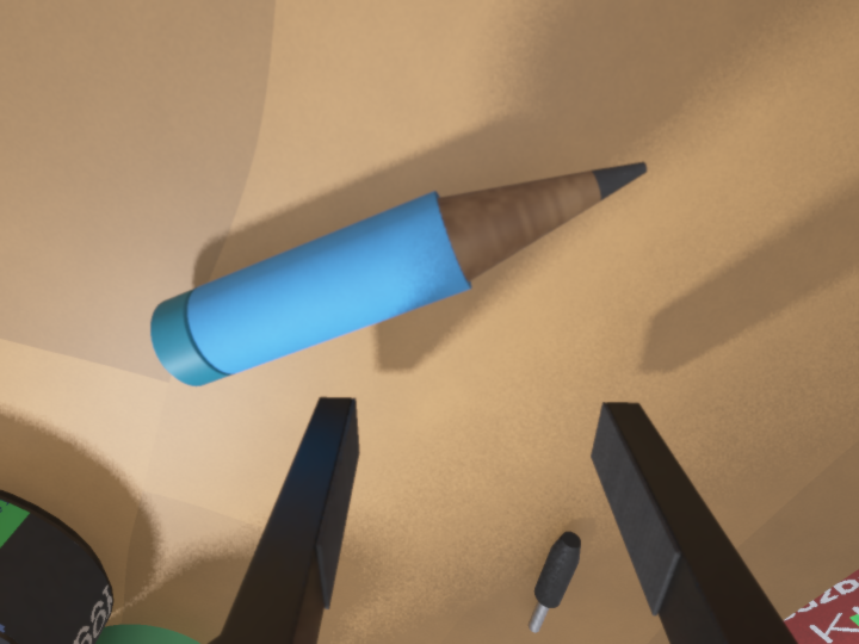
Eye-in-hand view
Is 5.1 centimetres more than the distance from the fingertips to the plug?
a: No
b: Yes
a
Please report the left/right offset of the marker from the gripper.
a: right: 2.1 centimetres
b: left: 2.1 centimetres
b
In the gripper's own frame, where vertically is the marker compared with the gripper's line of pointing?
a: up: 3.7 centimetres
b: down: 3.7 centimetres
a
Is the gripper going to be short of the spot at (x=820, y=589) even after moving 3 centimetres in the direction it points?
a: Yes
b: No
b
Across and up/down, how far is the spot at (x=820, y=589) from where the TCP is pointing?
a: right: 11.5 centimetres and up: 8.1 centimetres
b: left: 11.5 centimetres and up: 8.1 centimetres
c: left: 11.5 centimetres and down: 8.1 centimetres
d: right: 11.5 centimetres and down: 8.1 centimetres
d
